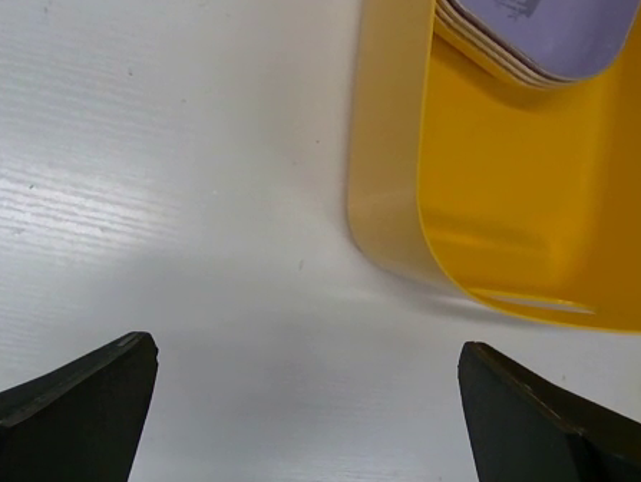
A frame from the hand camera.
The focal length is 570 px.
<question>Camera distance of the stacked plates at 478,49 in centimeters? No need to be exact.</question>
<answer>33 centimeters</answer>
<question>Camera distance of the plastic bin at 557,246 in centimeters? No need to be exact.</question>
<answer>39 centimeters</answer>
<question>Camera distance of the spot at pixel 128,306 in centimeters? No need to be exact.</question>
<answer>30 centimeters</answer>
